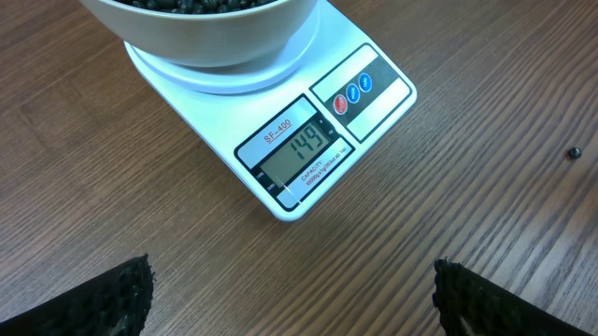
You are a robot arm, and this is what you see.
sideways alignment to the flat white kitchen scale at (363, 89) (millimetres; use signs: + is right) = 49
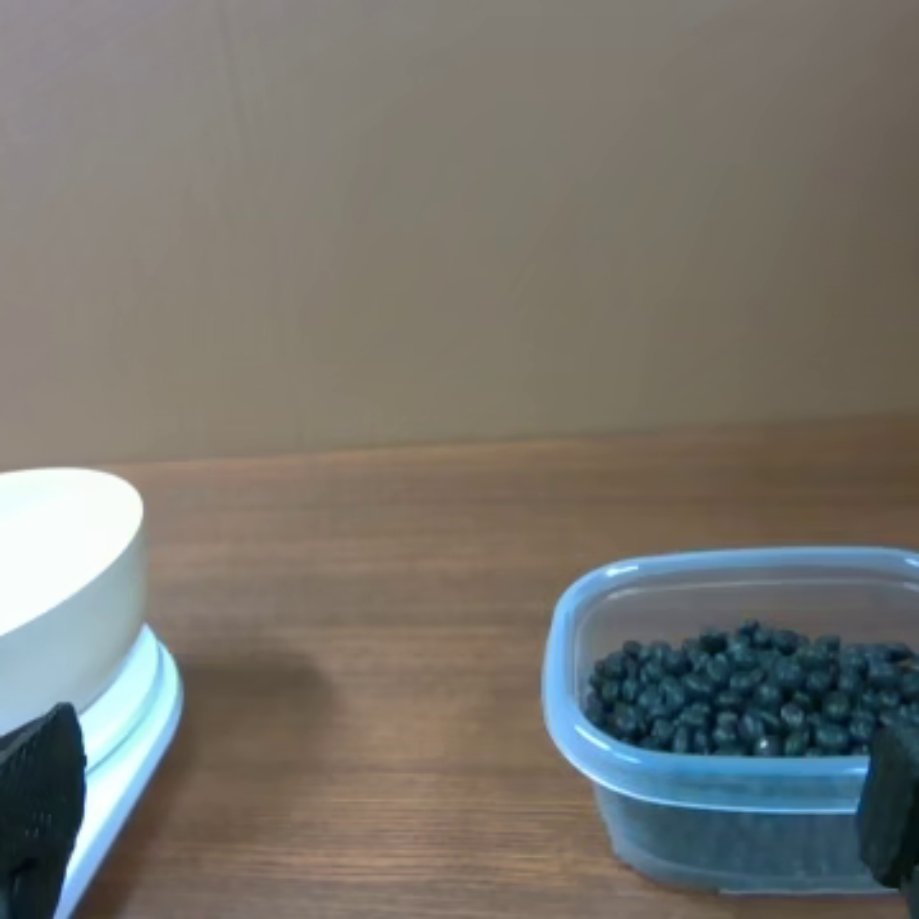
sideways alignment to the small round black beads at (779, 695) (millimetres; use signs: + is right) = 98
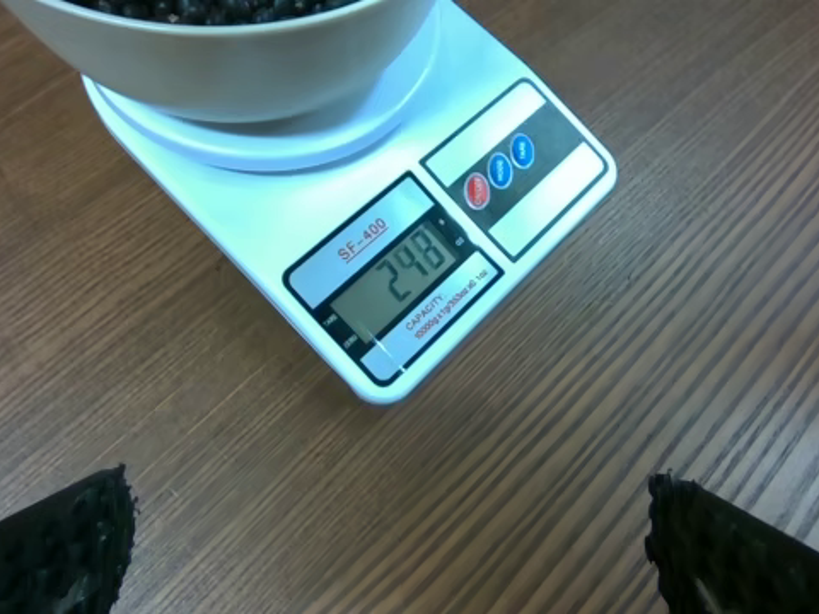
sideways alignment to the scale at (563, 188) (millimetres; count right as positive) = 68
